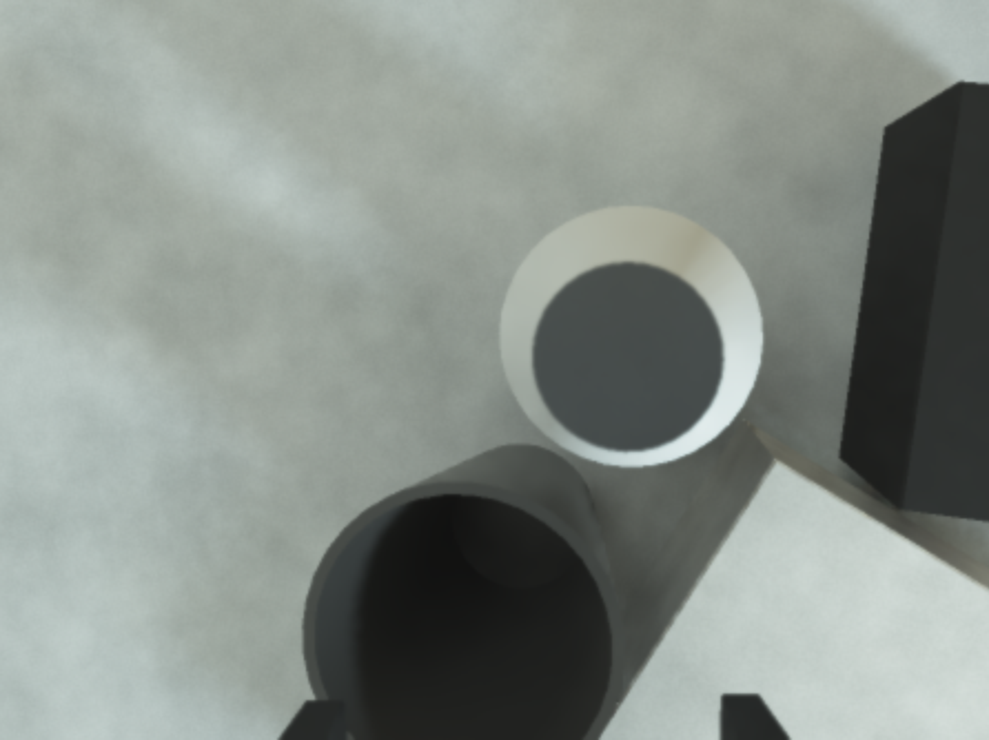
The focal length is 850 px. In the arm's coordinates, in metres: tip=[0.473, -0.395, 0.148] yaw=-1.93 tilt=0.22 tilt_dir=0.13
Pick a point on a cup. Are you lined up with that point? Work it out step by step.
Cup: at (471, 608)
Spot straight below the gripper: (583, 504)
Gap right in the picture ≈ -0.036 m
Gap up in the picture ≈ -0.030 m
Picture right, in the arm's axes = (cos(yaw), sin(yaw)) = (cos(-1.93), sin(-1.93)) = (-0.352, -0.936)
Picture up, in the arm's axes = (-sin(yaw), cos(yaw)) = (0.936, -0.352)
Move = gap right × picture right + gap up × picture up = -0.036 × (-0.352, -0.936) + (-0.030) × (0.936, -0.352) = (-0.015, 0.044) m
Goal = tip + move = (0.473, -0.395) + (-0.015, 0.044) = (0.458, -0.351) m
Length of the move = √((-0.015)² + 0.044²) = 0.046 m
Lined up (within 0.02 m)? 0.046 ≥ 0.02, so no
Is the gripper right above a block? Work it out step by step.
Block: at (983, 309)
Spot straight below the gripper: (583, 504)
Gap right in the picture ≈ 0.107 m
Gap up in the picture ≈ 0.067 m
Picture right, in the arm's axes = (cos(yaw), sin(yaw)) = (cos(-1.93), sin(-1.93)) = (-0.352, -0.936)
Picture up, in the arm's axes = (-sin(yaw), cos(yaw)) = (0.936, -0.352)
Move = gap right × picture right + gap up × picture up = 0.107 × (-0.352, -0.936) + 0.067 × (0.936, -0.352) = (0.025, -0.124) m
Goal = tip + move = (0.473, -0.395) + (0.025, -0.124) = (0.498, -0.519) m
Length of the move = √(0.025² + (-0.124)²) = 0.126 m
Lined up (within 0.02 m)? 0.126 ≥ 0.02, so no
